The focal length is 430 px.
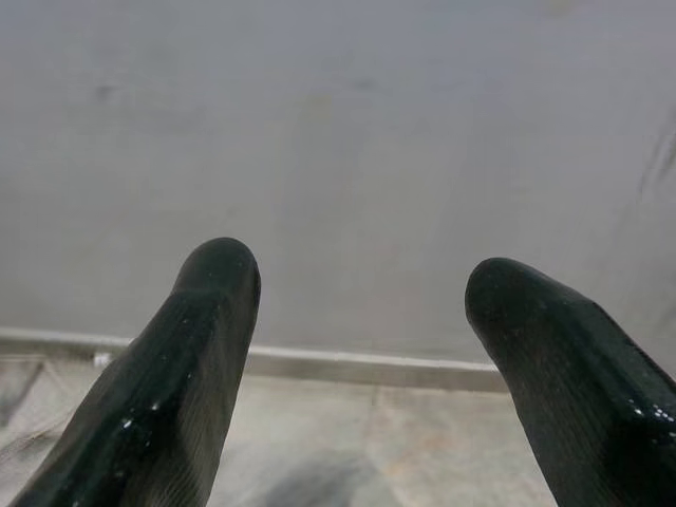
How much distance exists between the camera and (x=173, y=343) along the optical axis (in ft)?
0.204

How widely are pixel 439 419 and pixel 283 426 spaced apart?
0.347m

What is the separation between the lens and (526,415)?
0.079 meters

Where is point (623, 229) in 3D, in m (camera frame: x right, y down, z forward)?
(0.511, -0.043, 0.778)

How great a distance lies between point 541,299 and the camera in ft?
0.264

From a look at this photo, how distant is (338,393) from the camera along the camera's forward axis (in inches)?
39.59

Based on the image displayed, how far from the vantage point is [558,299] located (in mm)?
78

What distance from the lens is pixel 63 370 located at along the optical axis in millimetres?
1038

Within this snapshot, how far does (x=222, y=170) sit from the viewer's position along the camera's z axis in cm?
76.8

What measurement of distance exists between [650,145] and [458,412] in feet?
2.136

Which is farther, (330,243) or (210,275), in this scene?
(330,243)

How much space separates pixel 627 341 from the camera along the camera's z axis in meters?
0.065

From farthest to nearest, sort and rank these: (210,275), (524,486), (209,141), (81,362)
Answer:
(81,362), (524,486), (209,141), (210,275)

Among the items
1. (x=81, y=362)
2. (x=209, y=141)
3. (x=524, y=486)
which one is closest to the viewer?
(x=209, y=141)

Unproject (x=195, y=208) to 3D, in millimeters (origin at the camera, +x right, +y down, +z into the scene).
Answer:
(-274, -84, 802)

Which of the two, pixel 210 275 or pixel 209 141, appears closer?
pixel 210 275

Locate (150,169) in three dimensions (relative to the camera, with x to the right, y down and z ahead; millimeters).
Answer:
(-347, -152, 775)

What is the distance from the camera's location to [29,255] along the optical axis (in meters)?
0.873

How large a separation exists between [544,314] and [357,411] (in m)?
0.958

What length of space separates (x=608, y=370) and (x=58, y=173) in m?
0.929

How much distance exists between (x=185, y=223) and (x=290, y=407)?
0.472m

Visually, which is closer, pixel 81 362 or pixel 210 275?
pixel 210 275

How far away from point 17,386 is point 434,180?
104.8 centimetres
